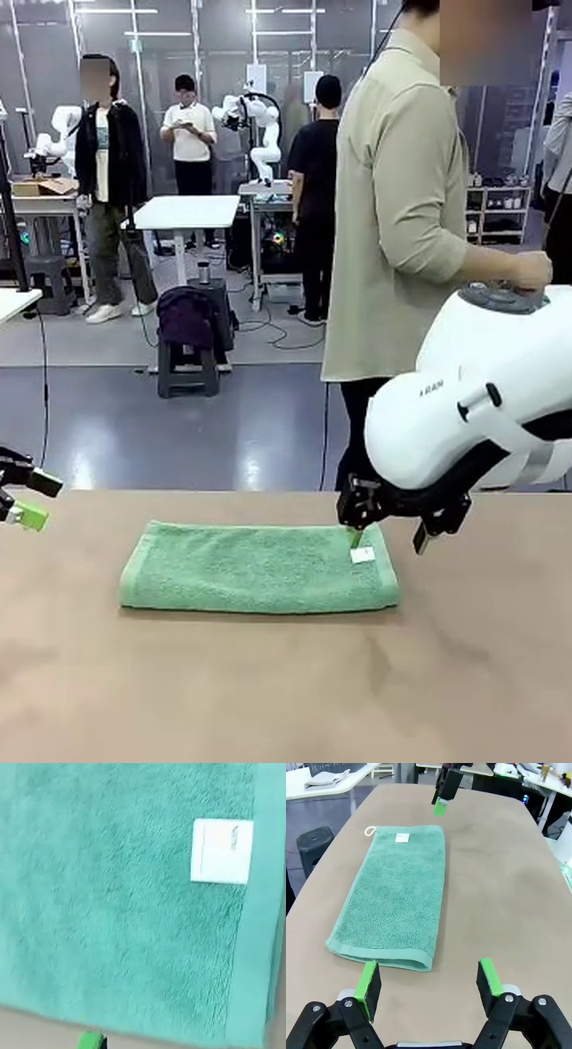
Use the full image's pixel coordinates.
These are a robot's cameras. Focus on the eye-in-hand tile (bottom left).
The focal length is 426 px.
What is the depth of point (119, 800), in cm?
22.8
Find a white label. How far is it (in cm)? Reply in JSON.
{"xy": [224, 853], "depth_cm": 21.7}
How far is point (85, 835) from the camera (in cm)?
23.4
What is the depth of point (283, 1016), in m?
0.229
